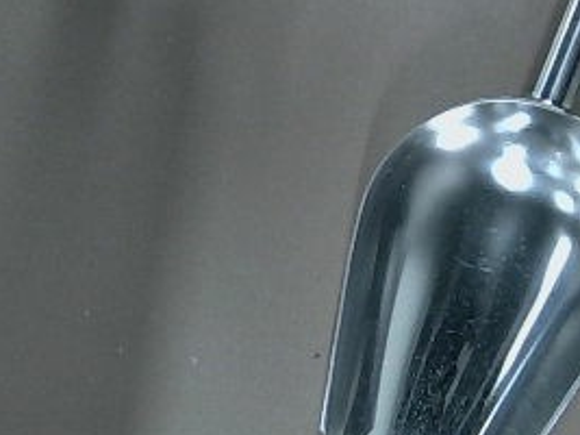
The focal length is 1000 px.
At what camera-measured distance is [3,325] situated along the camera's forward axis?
0.376 m

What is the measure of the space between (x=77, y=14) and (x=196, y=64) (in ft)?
0.159

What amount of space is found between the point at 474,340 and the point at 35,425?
164 millimetres

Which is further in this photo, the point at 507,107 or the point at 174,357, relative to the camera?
the point at 174,357

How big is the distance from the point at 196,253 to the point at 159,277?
0.016 metres

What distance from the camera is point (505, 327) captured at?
13.87 inches

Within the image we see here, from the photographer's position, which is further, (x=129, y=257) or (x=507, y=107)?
(x=129, y=257)

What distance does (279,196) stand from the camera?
377mm

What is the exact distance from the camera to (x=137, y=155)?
37.7 centimetres

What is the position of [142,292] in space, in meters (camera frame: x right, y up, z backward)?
(-0.055, -0.028, -0.376)

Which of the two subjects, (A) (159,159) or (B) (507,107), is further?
(A) (159,159)

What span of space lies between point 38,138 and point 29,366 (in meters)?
0.085

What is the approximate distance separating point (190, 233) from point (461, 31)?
0.128 metres

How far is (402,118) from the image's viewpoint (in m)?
0.378

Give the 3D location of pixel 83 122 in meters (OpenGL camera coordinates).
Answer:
(-0.077, 0.035, -0.377)

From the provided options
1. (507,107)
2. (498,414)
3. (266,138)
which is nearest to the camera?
(507,107)

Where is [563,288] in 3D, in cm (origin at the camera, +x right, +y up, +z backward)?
(9.5, -2.4, -34.7)

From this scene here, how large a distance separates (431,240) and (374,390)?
0.190 ft

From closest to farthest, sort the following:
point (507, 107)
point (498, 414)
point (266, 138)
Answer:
point (507, 107), point (498, 414), point (266, 138)

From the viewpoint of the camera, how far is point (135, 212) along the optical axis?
1.237ft

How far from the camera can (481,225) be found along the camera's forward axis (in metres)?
0.352

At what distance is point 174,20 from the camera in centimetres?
37.8

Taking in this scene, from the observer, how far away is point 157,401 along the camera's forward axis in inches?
14.80
